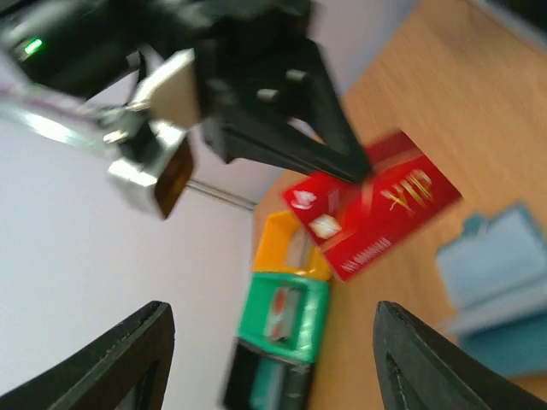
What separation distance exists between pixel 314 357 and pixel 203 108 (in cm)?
42.6

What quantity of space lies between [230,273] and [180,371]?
0.27 m

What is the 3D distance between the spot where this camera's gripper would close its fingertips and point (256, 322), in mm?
574

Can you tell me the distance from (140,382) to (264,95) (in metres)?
0.13

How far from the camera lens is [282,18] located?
165 mm

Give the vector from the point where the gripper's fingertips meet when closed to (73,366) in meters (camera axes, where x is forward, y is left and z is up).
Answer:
(-0.036, 0.036, 0.004)

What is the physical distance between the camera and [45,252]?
665 mm

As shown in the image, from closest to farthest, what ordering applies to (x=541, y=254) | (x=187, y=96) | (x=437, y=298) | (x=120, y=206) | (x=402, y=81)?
(x=187, y=96) < (x=541, y=254) < (x=437, y=298) < (x=402, y=81) < (x=120, y=206)

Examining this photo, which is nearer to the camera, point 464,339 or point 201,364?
point 464,339

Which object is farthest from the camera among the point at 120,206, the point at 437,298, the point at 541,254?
the point at 120,206

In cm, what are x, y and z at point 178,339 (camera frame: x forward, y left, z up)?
(69.9, 19.5, -28.8)

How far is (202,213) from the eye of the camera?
0.95 meters

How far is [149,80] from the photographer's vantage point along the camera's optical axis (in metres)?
0.16

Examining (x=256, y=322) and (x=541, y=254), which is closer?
(x=541, y=254)

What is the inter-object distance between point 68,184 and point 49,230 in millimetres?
132

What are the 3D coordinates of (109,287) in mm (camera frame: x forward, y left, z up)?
(691, 335, -177)

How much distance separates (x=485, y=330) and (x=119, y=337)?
31.6cm

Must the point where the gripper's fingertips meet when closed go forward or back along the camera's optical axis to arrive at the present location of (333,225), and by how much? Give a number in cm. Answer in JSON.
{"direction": "forward", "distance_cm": 6.6}

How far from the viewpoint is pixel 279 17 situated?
0.541ft

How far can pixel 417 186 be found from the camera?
0.556 feet

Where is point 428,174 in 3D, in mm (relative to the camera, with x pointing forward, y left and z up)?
(172, -82, 14)

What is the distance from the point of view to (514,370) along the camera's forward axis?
0.25 m

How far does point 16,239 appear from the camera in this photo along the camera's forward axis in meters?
0.65

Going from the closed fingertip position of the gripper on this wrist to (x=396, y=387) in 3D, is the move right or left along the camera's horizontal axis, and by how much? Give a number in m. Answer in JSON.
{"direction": "right", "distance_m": 0.030}

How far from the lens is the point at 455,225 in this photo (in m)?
0.38

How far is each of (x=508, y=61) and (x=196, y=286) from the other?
0.72 metres

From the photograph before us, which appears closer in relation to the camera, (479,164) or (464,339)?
(464,339)
